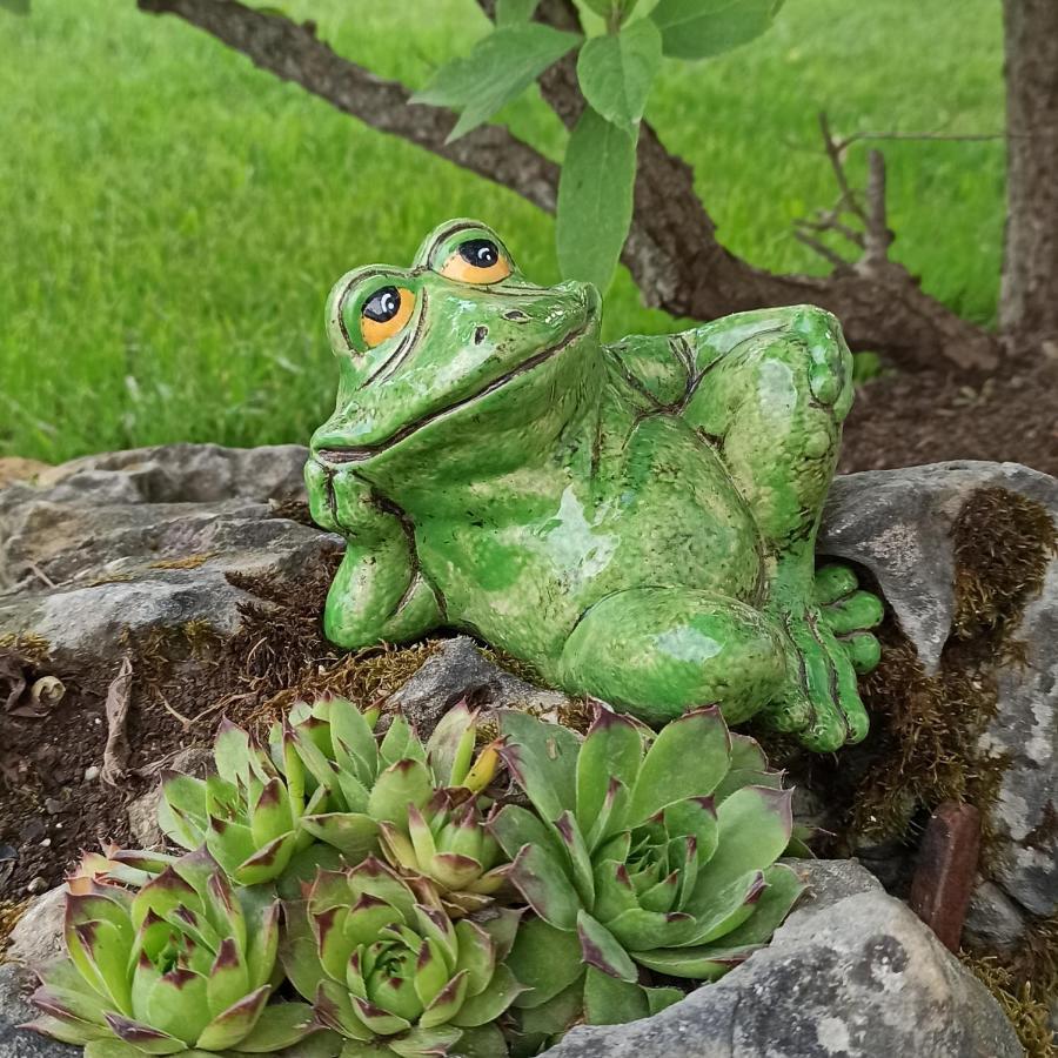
Do you know how wide the rusty metal piece is, in centimeters? Reply in plain English.

I'd put it at 2.4 cm.

Measure longest side of the ceramic frog figurine. Give it in centimeters. Reply in plain English.

Best guess, 24.4 cm.

Give me the direct distance from the gray rock at x=469, y=685 to the rusty metal piece at x=946, y=870. Give it in centimeters. Reply in plain English.

That's roughly 20.5 cm.

